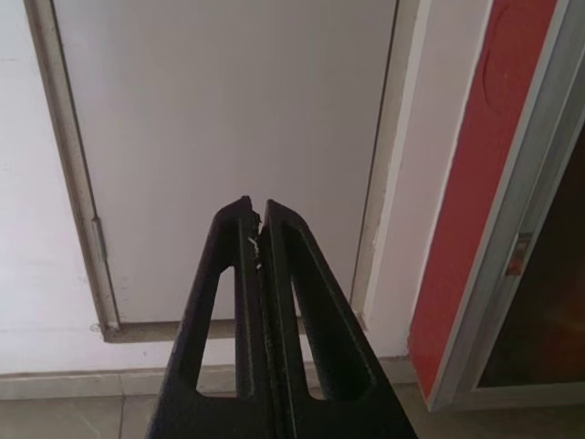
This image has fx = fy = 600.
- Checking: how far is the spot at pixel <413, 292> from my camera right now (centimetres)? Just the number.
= 124.4
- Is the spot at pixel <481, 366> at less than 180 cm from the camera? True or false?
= True.
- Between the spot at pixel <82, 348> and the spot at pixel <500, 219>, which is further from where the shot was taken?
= spot at pixel <82, 348>
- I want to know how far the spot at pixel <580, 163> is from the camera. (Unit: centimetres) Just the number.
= 86.5
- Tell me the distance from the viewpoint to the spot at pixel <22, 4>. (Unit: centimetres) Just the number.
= 80.9
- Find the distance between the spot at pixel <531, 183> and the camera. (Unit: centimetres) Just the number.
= 86.6
